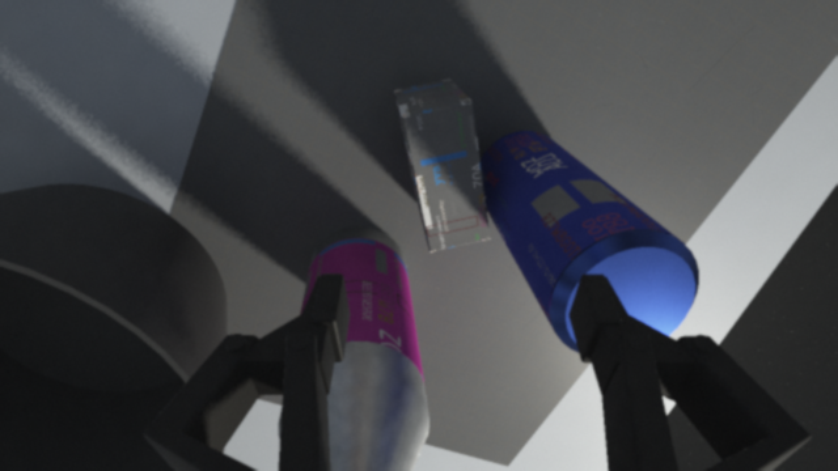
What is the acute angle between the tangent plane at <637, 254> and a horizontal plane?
around 2°
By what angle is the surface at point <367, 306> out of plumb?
around 0°
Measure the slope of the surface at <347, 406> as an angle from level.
around 65°
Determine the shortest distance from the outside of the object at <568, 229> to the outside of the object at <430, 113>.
around 0.5 centimeters
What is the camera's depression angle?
around 63°
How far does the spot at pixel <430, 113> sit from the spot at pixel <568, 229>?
around 7.5 centimeters
